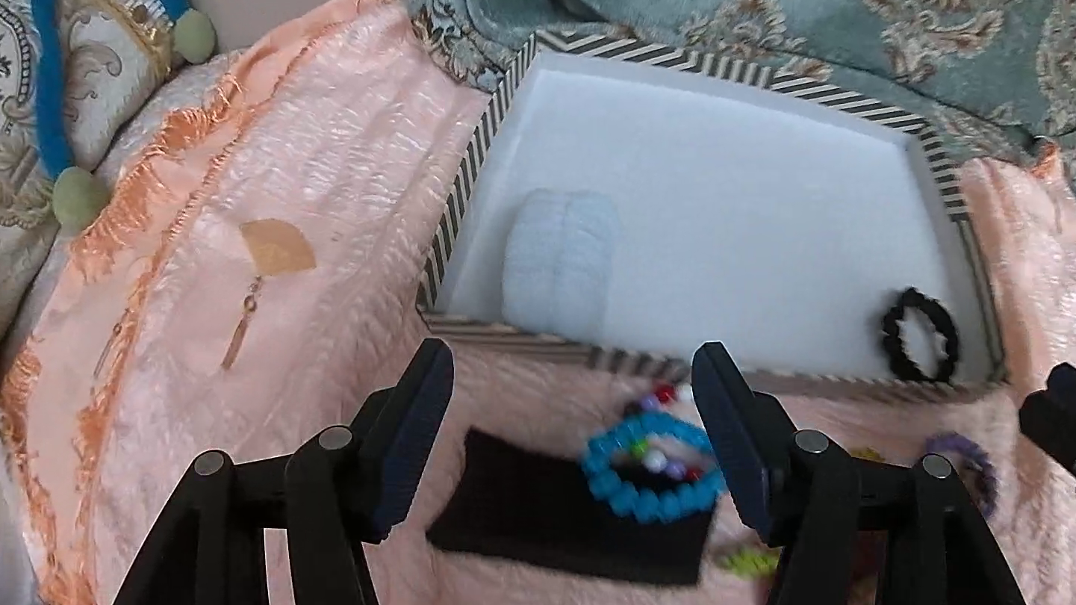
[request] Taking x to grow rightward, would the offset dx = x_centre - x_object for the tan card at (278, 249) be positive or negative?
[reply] positive
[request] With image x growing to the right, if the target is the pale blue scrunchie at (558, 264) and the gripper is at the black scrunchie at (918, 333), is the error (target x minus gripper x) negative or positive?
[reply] negative
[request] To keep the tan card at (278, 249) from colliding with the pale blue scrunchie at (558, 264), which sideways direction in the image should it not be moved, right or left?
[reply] right
